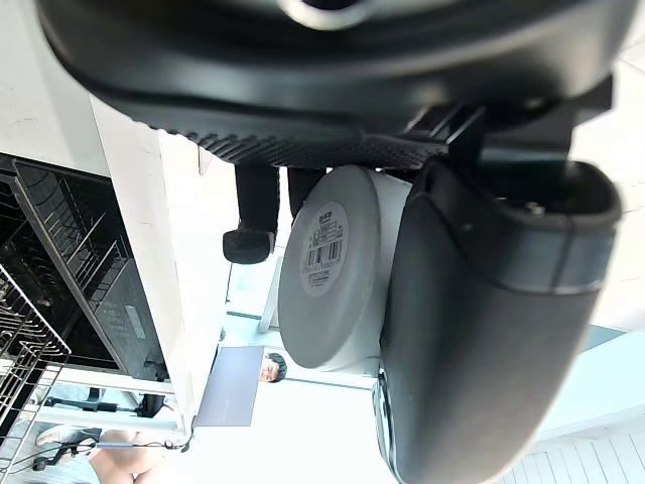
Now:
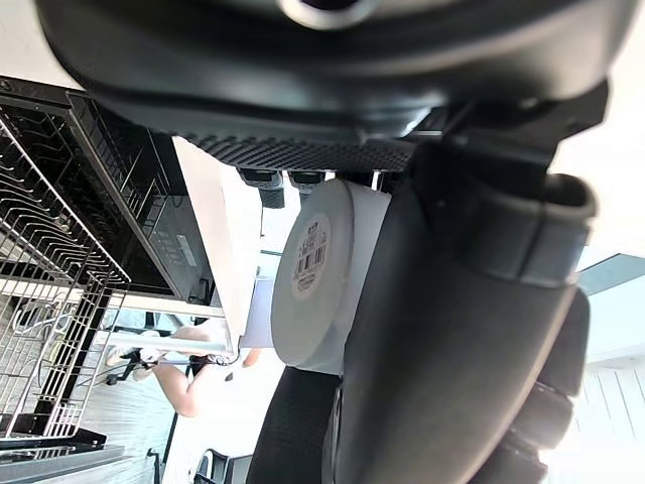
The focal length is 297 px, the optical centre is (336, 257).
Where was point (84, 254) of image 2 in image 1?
[18, 323]
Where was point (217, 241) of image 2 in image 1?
[167, 316]
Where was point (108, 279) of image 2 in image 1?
[43, 351]
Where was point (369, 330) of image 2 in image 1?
on the gripper
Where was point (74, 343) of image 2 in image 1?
out of view
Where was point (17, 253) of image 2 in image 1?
out of view
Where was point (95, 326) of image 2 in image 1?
[19, 406]
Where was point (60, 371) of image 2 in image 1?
out of view
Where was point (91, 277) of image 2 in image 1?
[23, 348]
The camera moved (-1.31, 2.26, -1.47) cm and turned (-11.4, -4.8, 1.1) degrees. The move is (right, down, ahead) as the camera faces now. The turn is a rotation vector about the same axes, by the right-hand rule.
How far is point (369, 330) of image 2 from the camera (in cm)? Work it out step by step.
Match in image 1: it moves with the camera, so can't triangulate
Depth ~ 6.2 cm
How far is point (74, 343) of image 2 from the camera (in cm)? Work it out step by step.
Match in image 1: out of view, so can't triangulate
Depth ~ 59.8 cm
